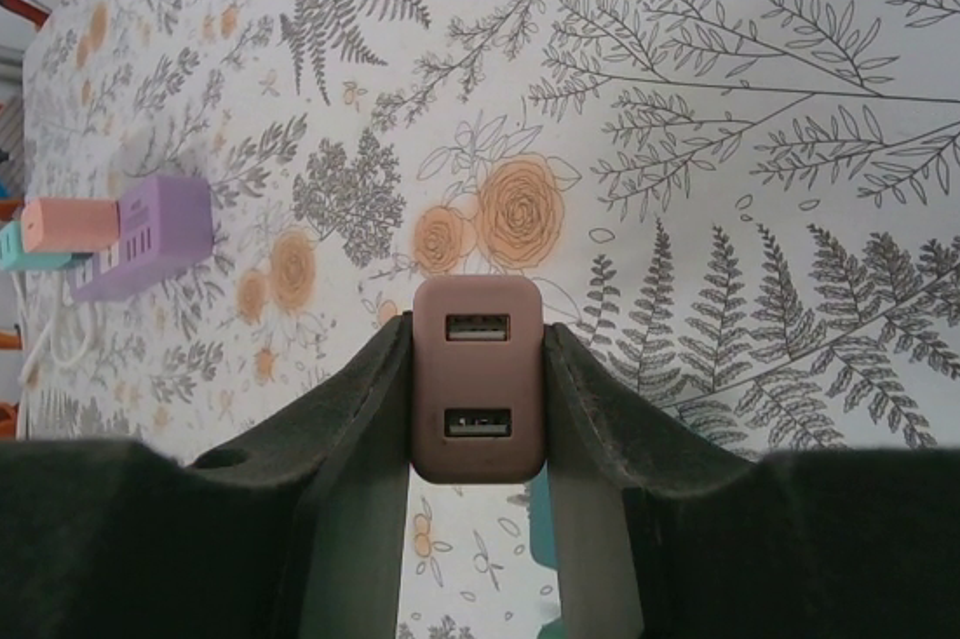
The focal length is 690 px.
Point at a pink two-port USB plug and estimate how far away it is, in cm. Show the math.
Location: (476, 401)
Endpoints: (479, 275), (479, 483)
Size in the image = 483 - 275 = 208 px
Actual size ≈ 3.9 cm
Distance = focal length · actual size / size in the image = 690 · 3.9 / 208 = 12.9 cm
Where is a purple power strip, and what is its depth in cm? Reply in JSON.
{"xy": [145, 237], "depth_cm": 39.0}
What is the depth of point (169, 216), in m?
0.383
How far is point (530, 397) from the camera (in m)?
0.130
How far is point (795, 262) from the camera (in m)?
0.175
